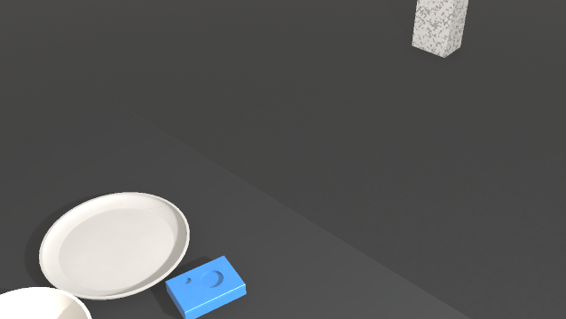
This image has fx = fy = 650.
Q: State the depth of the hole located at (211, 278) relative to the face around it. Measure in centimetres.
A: roughly 0.3cm
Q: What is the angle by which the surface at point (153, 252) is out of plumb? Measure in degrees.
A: roughly 90 deg
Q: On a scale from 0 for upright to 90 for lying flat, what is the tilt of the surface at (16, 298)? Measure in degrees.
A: roughly 28 deg
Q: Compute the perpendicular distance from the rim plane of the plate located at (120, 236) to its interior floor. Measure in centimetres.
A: roughly 0.9cm
